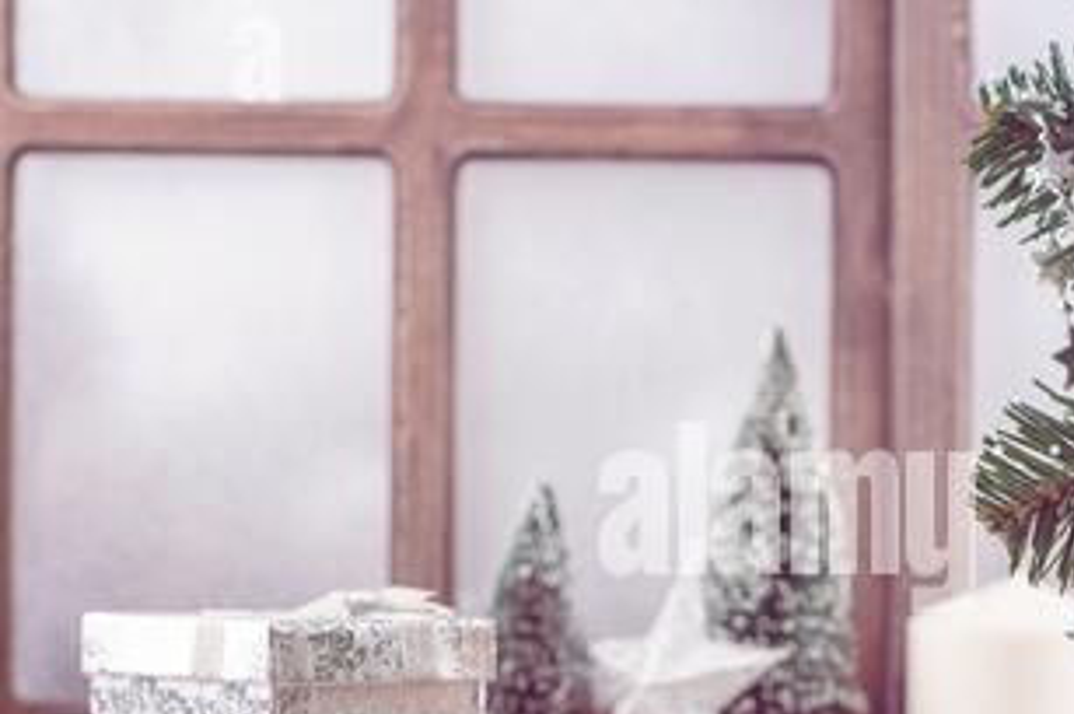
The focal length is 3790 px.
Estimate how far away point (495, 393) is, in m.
1.43
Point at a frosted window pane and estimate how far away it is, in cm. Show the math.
Location: (194, 386)
Endpoints: (75, 694), (250, 162)
Apparent span = √((250 - 75)² + (694 - 162)²) = 560 px
Real span ≈ 21.1 cm
Depth = focal length · real span / apparent span = 3790 · 21.1 / 560 = 142.8 cm
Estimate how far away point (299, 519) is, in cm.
142.9
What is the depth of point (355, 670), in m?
1.03
